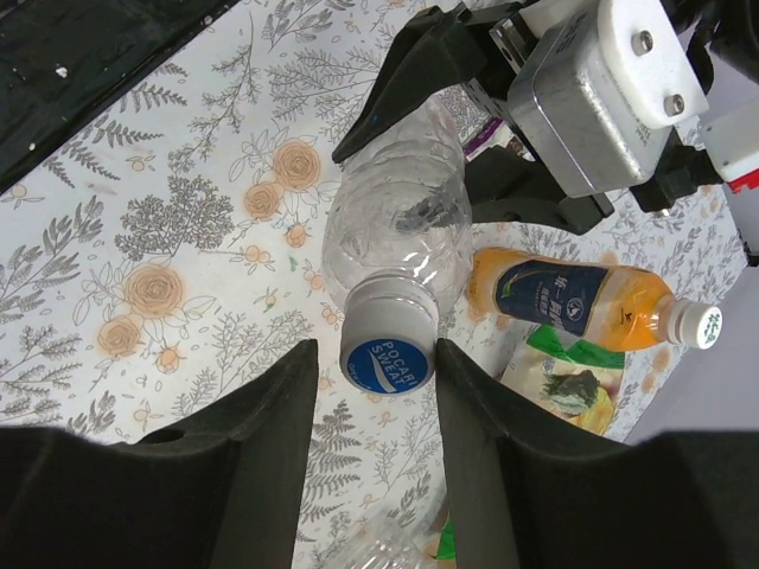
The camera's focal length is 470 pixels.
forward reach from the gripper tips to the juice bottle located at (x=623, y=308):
11.7 centimetres.
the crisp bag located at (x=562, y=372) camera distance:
43.3 centimetres.
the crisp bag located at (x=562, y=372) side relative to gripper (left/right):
Right.
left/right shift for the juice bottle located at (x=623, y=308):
Right 17.1 centimetres.
